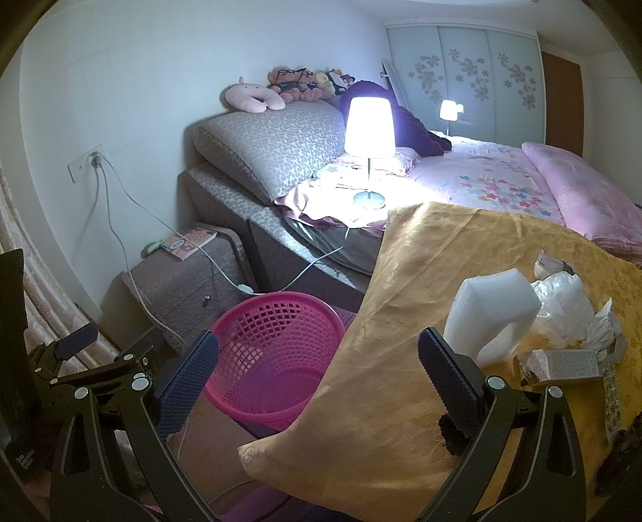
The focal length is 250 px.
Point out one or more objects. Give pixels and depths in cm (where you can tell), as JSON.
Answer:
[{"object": "white foam block", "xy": [491, 313], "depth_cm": 13.4}, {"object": "gold cloth", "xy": [421, 321], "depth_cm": 22.9}, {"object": "small flattened carton", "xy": [565, 366]}]

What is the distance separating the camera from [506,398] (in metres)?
0.052

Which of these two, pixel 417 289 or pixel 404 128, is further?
pixel 404 128

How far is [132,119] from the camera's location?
687 mm

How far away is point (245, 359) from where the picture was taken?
39.2 cm

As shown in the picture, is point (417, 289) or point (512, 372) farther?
point (417, 289)

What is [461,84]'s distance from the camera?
2.233m

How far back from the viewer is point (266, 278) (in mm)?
1019

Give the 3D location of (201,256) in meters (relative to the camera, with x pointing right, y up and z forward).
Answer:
(-0.423, 0.029, 0.825)

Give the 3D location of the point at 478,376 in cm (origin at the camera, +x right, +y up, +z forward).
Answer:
(5.7, -4.0, 6.8)

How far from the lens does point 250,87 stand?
3.432 feet

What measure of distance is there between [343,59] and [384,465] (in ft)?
8.586

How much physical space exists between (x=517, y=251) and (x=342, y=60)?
236.8 cm

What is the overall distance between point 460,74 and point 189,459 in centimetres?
427.8

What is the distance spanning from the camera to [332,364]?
8.43 inches

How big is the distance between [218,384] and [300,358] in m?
0.182

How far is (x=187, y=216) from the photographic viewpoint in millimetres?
1054
